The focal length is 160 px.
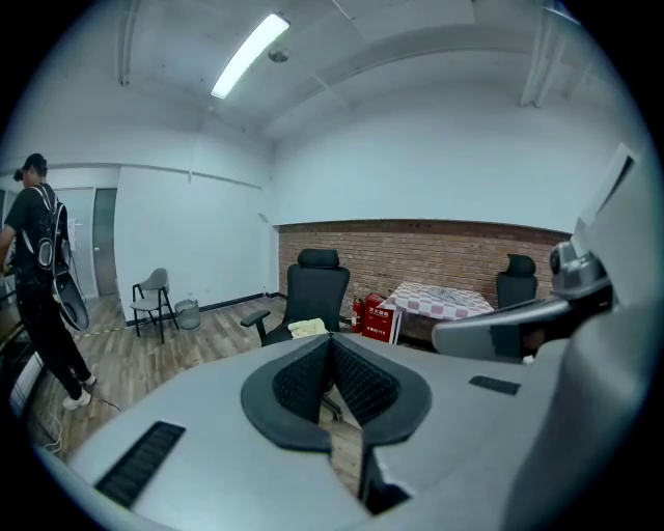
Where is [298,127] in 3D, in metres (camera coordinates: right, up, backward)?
(-0.495, 2.221, -2.081)

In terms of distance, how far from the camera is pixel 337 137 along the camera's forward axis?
68.62 inches

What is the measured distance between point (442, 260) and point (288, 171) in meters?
2.501

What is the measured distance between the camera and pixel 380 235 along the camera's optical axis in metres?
1.727

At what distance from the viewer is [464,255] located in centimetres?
122.4

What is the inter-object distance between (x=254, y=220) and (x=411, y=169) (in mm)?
2420

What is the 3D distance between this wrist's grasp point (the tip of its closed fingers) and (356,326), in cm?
191.4

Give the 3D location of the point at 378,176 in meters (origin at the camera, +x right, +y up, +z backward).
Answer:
(0.537, 0.915, -1.524)

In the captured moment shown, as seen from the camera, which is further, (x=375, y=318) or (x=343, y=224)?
(x=343, y=224)

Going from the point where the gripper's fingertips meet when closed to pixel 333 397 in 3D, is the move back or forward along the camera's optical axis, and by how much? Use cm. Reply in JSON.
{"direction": "forward", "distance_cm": 82.2}

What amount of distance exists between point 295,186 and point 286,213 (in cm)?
44.7

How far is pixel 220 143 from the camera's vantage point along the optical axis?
5.745 feet

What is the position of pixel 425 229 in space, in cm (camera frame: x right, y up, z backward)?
(99.5, 32.4, -142.8)

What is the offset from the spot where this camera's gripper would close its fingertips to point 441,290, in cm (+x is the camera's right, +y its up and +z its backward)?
(92.1, -19.0, -99.9)

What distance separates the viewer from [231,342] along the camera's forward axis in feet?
4.781

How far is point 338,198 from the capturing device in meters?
1.834

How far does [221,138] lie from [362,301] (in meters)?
3.144

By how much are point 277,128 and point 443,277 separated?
10.522 feet

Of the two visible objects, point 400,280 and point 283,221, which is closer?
point 400,280

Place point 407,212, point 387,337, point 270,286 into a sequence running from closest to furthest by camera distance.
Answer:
point 407,212, point 387,337, point 270,286

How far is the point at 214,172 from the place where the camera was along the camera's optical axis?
5.971 feet

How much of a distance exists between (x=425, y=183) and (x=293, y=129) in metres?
2.289

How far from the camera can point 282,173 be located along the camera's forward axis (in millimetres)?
2405

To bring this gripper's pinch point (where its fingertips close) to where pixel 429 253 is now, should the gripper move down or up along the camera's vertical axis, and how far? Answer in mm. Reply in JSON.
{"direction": "up", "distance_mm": 133}

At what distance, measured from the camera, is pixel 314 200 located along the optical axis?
2056 millimetres

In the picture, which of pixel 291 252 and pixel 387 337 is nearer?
pixel 387 337

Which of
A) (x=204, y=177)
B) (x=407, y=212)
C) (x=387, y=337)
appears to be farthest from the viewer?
(x=204, y=177)
